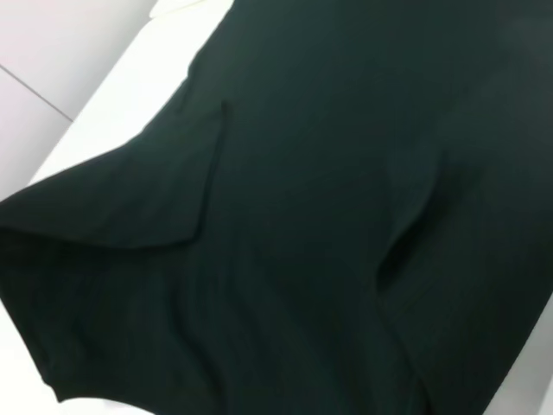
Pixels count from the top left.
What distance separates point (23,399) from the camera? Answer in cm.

45.6

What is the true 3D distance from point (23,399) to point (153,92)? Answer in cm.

40.8

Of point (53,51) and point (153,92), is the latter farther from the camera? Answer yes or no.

No.

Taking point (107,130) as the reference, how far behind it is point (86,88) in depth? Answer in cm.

19.7

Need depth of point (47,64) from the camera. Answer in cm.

88.2

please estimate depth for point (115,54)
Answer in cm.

95.1

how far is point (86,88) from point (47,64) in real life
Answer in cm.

7.4

